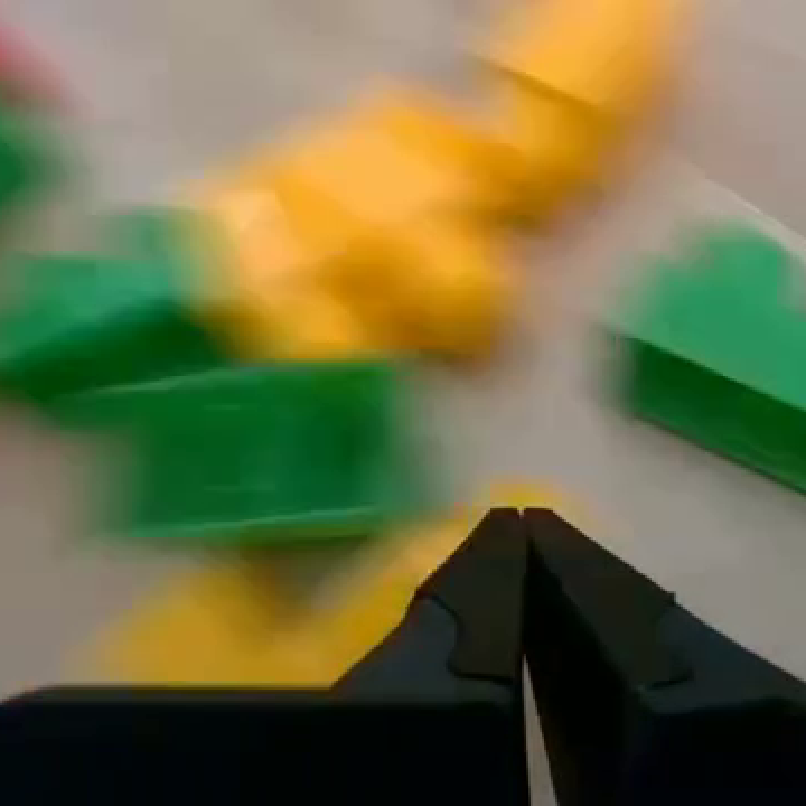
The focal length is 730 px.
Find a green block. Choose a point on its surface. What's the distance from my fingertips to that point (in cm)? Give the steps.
Where the fingertips would meet: pixel (527, 530), depth: about 10.9 cm
Green block: pixel (272, 457), depth: about 14.6 cm
Ahead = object depth - fingertip depth = 14.6 - 10.9 = 3.7 cm
Right of the fingertips: about -4.8 cm
Down from the fingertips: about -0.8 cm
Total distance = sqrt(ahead^2 + right^2 + down^2) = sqrt(3.7^2 + (-4.8)^2 + (-0.8)^2) = 6.1 cm
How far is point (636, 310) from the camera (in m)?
0.145
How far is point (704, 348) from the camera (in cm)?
13.9
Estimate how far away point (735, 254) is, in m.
0.148
